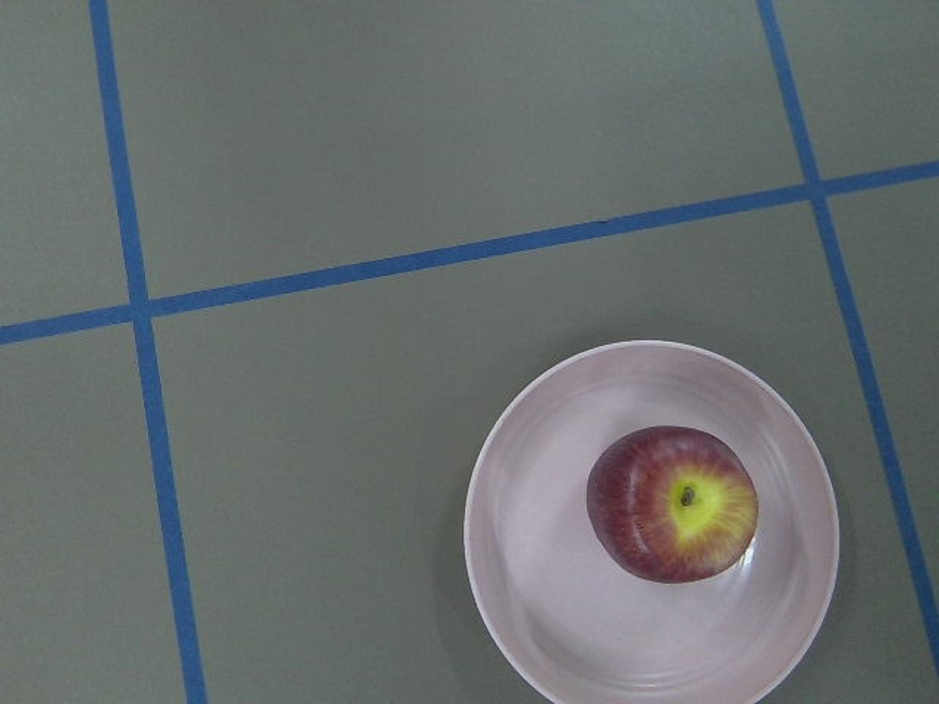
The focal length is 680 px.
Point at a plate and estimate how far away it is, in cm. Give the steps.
Location: (594, 634)
Endpoints: (465, 522), (837, 522)
Size in the image = 837 − 465 = 372 px
Actual size ≈ 20.0 cm
Distance from the camera = focal length × actual size / size in the image = 680 × 20.0 / 372 = 36.6 cm
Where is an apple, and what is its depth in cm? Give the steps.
Location: (672, 509)
Endpoints: (587, 504), (757, 504)
Size in the image = 757 − 587 = 170 px
Actual size ≈ 8.0 cm
Distance from the camera = focal length × actual size / size in the image = 680 × 8.0 / 170 = 32.0 cm
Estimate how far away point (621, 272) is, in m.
0.403
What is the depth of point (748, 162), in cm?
41.7
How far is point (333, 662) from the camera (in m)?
0.364
